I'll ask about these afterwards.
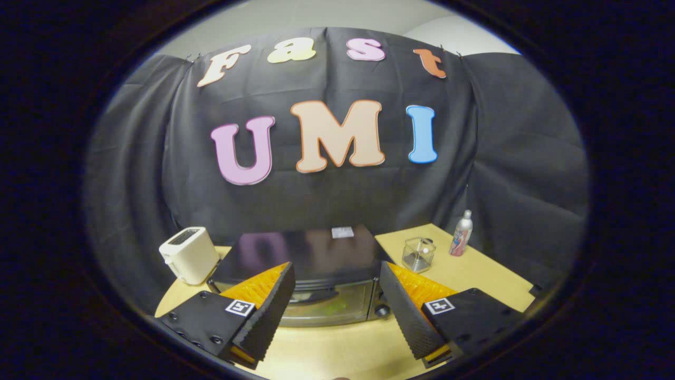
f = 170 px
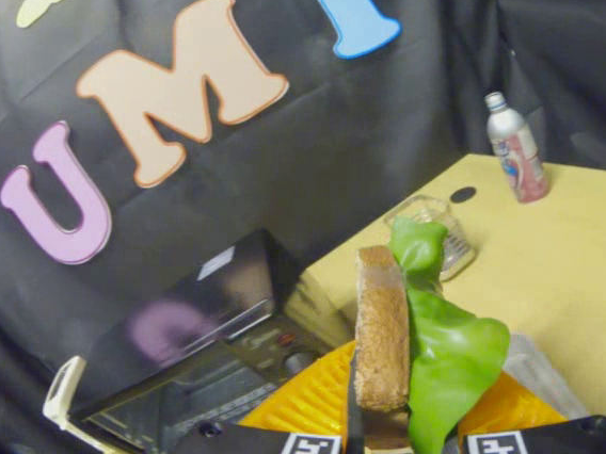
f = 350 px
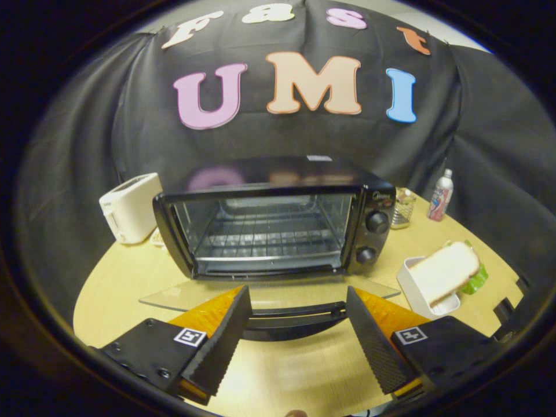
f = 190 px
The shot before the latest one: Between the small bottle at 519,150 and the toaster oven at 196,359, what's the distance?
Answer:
467 mm
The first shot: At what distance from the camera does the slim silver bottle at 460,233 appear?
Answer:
474 mm
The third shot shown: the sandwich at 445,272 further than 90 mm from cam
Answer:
Yes
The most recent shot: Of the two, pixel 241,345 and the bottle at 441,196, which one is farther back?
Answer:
The bottle at 441,196
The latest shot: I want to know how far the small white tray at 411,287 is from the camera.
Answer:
230 mm
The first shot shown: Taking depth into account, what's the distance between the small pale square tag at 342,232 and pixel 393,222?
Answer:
481 mm
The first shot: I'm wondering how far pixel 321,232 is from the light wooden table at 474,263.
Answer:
551 mm
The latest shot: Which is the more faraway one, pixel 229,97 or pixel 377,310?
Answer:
Pixel 229,97
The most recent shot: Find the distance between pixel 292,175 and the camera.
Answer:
259 mm
